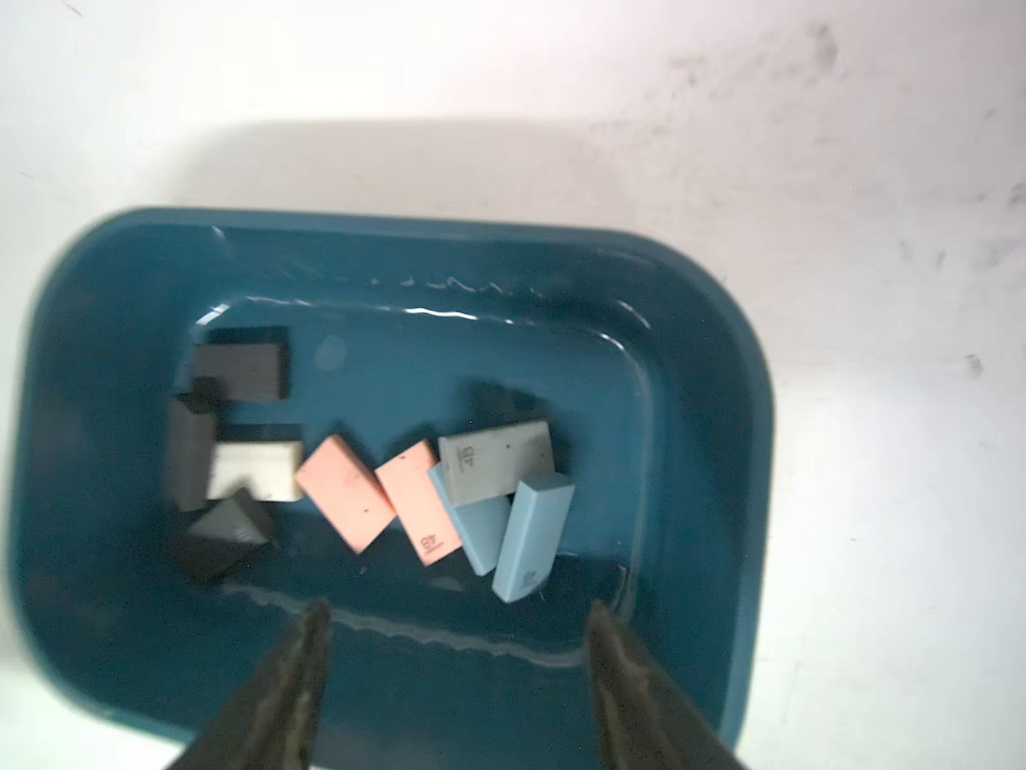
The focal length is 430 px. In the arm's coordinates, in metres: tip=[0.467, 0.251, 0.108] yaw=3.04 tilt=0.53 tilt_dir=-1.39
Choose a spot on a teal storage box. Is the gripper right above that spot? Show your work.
Teal storage box: pixel (111, 281)
Going straight down, the gripper lands at: (483, 531)
Offset right in the picture ≈ -0.140 m
Offset up in the picture ≈ 0.088 m
Picture right, in the arm's axes = (cos(yaw), sin(yaw)) = (cos(3.04), sin(3.04)) = (-0.995, 0.101)
Picture up, in the arm's axes = (-sin(yaw), cos(yaw)) = (-0.101, -0.995)
Move = offset right * picture right + offset up * picture up = -0.140 * (-0.995, 0.101) + 0.088 * (-0.101, -0.995) = (0.130, -0.102) m
Target = tip + move = (0.467, 0.251) + (0.130, -0.102) = (0.597, 0.149) m
Length of the move = sqrt(0.130^2 + (-0.102)^2) = 0.165 m
Lined up (within 0.02 m)? 0.165 >= 0.02, so no
